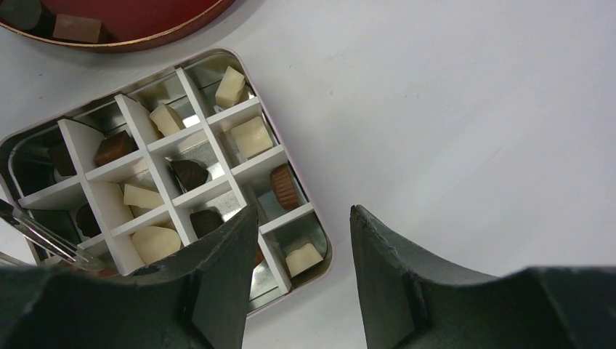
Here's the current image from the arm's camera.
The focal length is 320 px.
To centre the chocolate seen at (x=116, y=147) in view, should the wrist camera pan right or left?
Left.
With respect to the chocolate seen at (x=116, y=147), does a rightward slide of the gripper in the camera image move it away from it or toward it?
Away from it.
